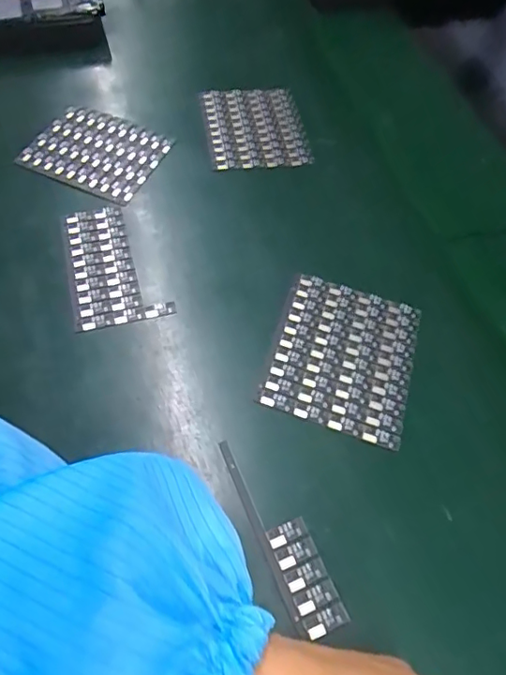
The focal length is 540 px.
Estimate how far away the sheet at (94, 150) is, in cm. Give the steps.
Edges: (15, 162), (172, 141)
Physical size ≈ 12.7 cm
Size in pixels = sqrt((172 - 15)^2 + (162 - 141)^2) = 158 px
Depth = focal length * physical size / size in pixels = 540 * 12.7 / 158 = 43.4 cm
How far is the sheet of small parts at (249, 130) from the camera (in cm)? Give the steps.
Edges: (205, 129), (304, 129)
Physical size ≈ 8.4 cm
Size in pixels = 304 - 205 = 99 px
Depth = focal length * physical size / size in pixels = 540 * 8.4 / 99 = 45.8 cm
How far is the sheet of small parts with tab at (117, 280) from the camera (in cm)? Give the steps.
Edges: (105, 206), (128, 324)
Physical size ≈ 8.1 cm
Size in pixels = sqrt((128 - 105)^2 + (324 - 206)^2) = 120 px
Depth = focal length * physical size / size in pixels = 540 * 8.1 / 120 = 36.5 cm
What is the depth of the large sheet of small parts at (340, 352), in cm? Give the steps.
Edges: (276, 337), (411, 379)
Physical size ≈ 8.7 cm
Size in pixels = sqrt((411 - 276)^2 + (379 - 337)^2) = 141 px
Depth = focal length * physical size / size in pixels = 540 * 8.7 / 141 = 33.3 cm
